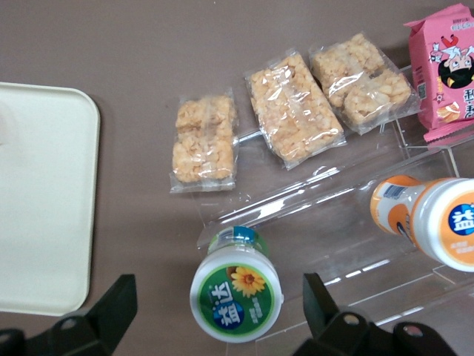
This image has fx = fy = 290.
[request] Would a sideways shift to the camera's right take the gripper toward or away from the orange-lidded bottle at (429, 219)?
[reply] Toward
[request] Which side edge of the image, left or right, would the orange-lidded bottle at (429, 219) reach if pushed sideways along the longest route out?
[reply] Left
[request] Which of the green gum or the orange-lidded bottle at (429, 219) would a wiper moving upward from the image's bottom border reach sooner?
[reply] The green gum
